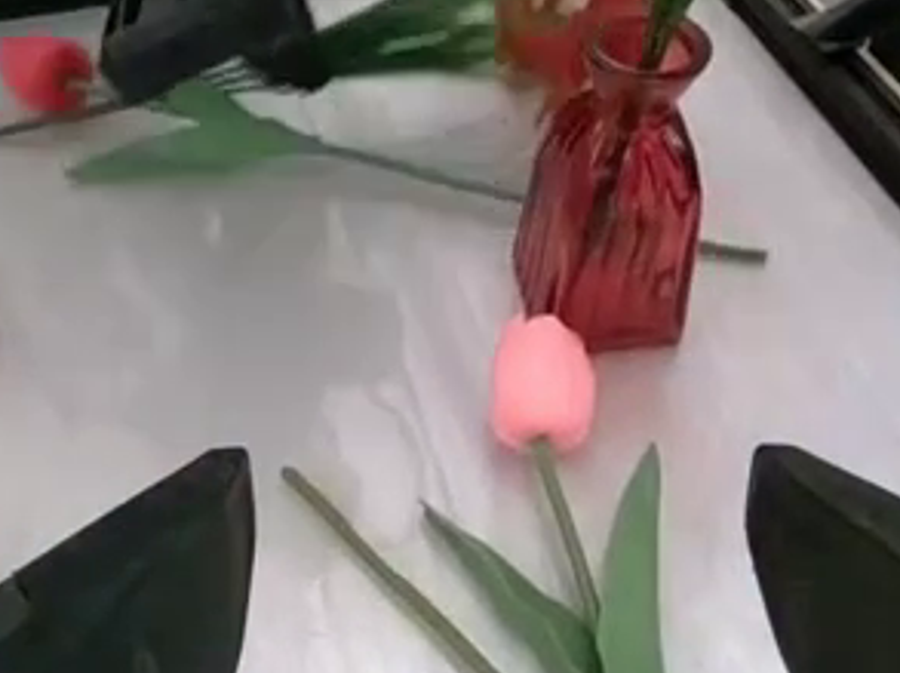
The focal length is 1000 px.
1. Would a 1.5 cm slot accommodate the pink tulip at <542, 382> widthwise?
No.
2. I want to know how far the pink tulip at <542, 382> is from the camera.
12.2 in.
